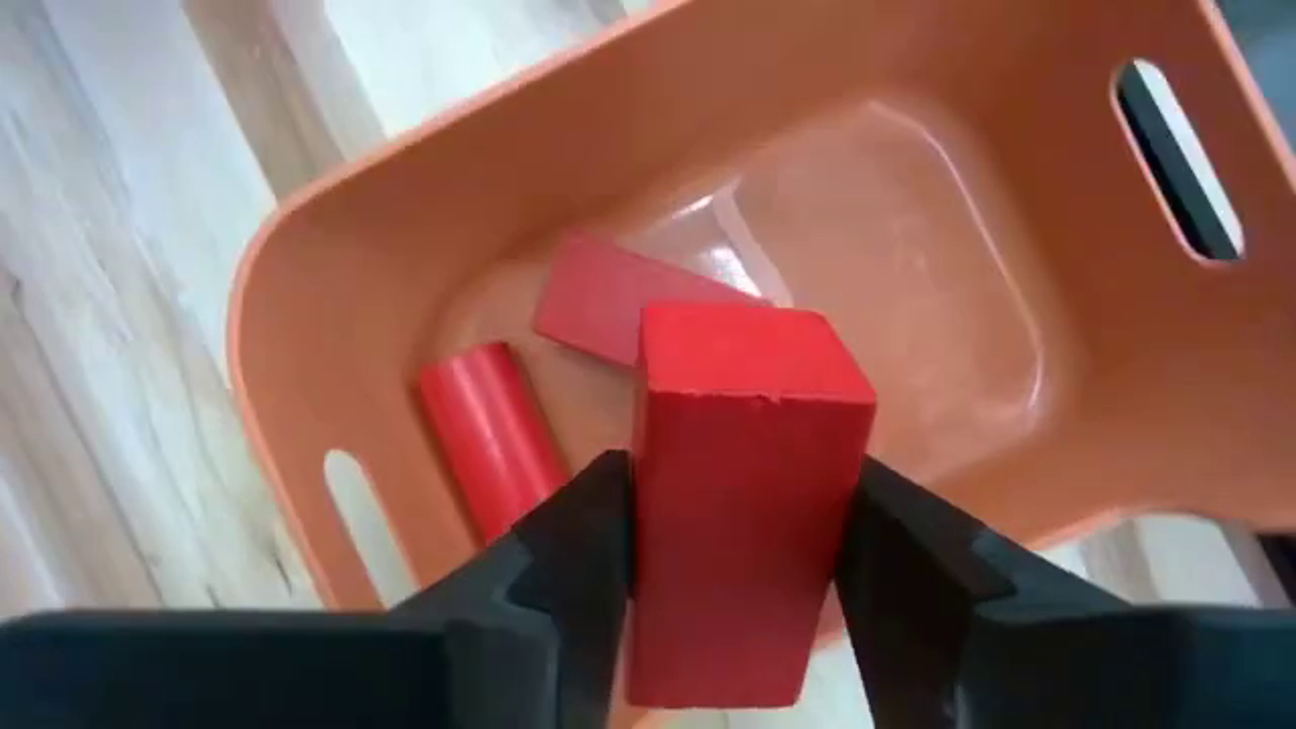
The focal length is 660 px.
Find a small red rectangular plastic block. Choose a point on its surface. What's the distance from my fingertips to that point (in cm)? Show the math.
Where the fingertips would meet: at (720, 480), depth ≈ 10.9 cm
Small red rectangular plastic block: at (758, 403), depth ≈ 7.8 cm
Forward = object depth - fingertip depth = 7.8 - 10.9 = -3.1 cm
Right of the fingertips ≈ 0.2 cm
Down from the fingertips ≈ -1.4 cm
Total distance = √(forward² + right² + down²) = √((-3.1)² + 0.2² + (-1.4)²) = 3.4 cm
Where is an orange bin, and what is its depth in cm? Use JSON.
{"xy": [861, 152], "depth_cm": 19.7}
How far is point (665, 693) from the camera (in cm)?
10.0
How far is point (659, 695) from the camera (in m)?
0.101
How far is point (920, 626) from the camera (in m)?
0.072
